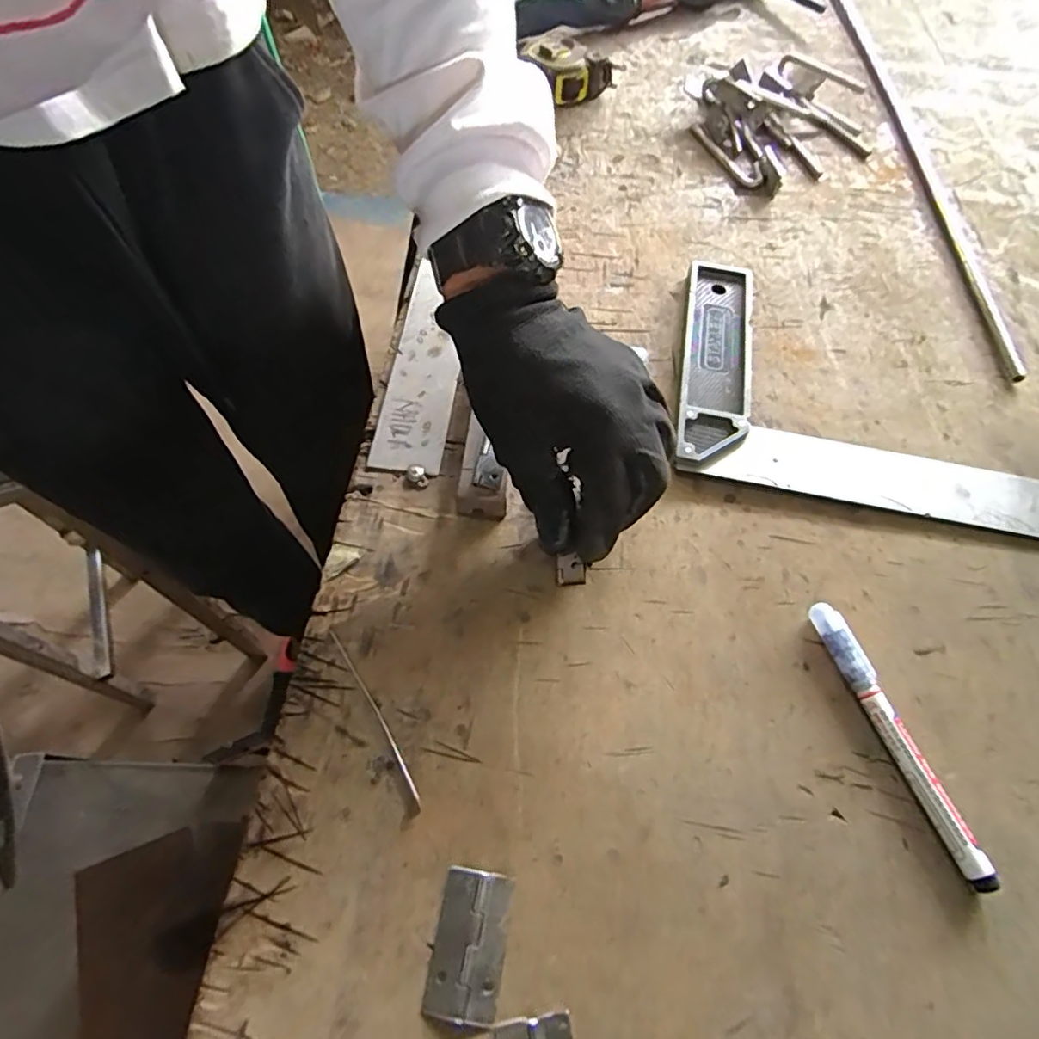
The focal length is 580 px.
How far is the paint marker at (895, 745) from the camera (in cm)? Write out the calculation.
Edge pixels: (817, 604), (990, 893)
Physical size across the line of sight ≈ 16.7 cm
Apparent size = sqrt((990 - 817)^2 + (893 - 604)^2) = 337 px
Distance from the camera = focal length * physical size / apparent size = 580 * 16.7 / 337 = 28.7 cm
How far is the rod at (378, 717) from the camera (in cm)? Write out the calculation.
Edge pixels: (335, 632), (420, 811)
Physical size across the line of sight ≈ 9.8 cm
Apparent size = sqrt((420 - 335)^2 + (811 - 632)^2) = 198 px
Distance from the camera = focal length * physical size / apparent size = 580 * 9.8 / 198 = 28.7 cm
